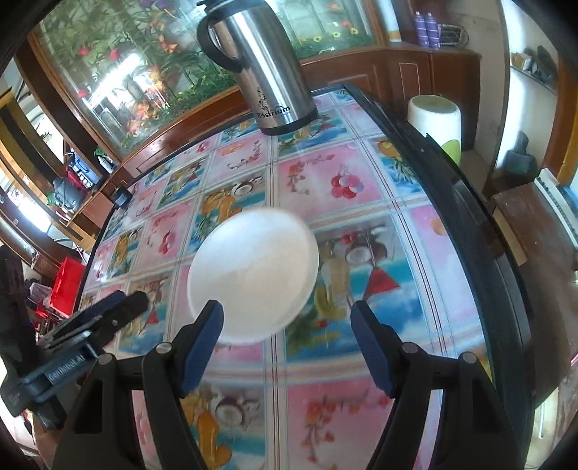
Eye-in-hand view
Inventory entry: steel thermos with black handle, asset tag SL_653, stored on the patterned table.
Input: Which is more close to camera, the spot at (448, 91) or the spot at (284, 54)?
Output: The spot at (284, 54).
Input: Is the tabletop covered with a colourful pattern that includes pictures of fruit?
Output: Yes, the tabletop has a colourful pattern with pictures of fruit.
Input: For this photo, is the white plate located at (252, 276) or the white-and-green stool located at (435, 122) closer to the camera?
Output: The white plate.
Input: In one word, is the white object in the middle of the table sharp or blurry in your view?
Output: Blurry
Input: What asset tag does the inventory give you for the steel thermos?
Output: Asset tag SL_653
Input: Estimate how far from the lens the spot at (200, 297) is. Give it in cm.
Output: 20.0 cm.
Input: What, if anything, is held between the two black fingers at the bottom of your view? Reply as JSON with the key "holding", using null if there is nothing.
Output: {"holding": null}
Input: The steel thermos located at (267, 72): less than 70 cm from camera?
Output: Yes.
